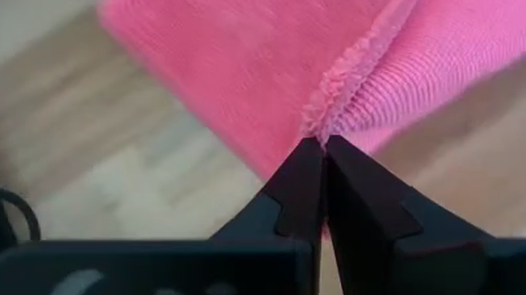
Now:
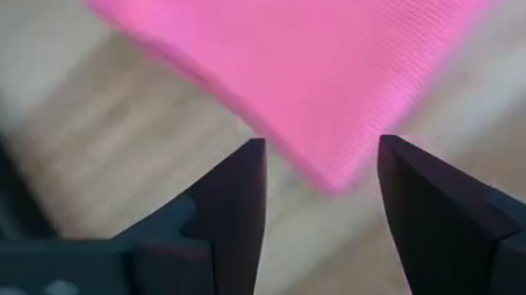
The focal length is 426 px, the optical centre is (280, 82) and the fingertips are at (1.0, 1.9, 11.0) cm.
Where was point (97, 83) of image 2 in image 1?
[57, 54]
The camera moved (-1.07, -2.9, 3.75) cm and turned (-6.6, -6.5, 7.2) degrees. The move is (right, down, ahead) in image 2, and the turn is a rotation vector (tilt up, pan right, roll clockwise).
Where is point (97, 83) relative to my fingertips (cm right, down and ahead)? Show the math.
In image 1: (57, 54)
Lens distortion: small
With the camera's turn undone = (57, 54) rotated by (6.6, 6.5, -7.2) degrees = (109, 31)
Shift in y = 31 - 83 = -52 px
Pixels from centre = 31 - 82 = -51 px
Depth = (focal length × move down - pixels from centre × move ahead) / shift = (426 × (-2.9) - (-51) × 3.75) / (-52) = (-1235.4 - (-191.25)) / (-52) = -1044.15 / (-52) = 20.1 cm
Right of the camera = (x - centre x) × depth / focal length = (97 - 280) × 20.1 / 426 = -8.6 cm
Down from the camera = (y - centre y) × depth / focal length = (83 - 82) × 20.1 / 426 = 0.0 cm
Offset = (right, down, depth) - fingertips = (-8.6, 0.0, 20.1) - (1.0, 1.9, 11.0) = (-9.6, -1.9, 9.1) cm
Would closing now pinch that exact spot? no
